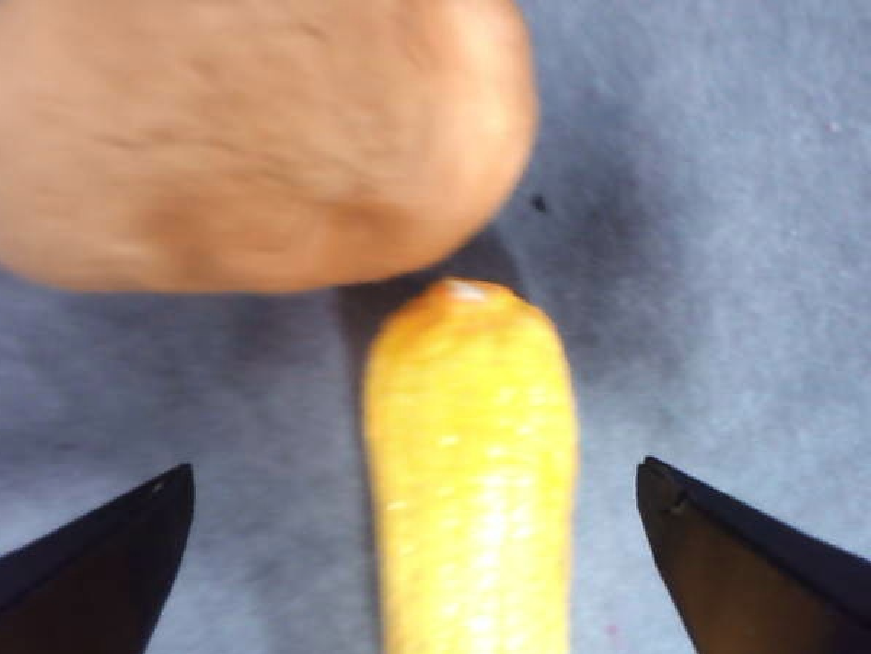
To aim directly at the potato, the end effector must shift, in its own camera frame, up.
To line the gripper up with the corn, it needs to move 0.010 m to the right.
For the fingers to line up with the potato, the hand should shift 0.025 m to the left.
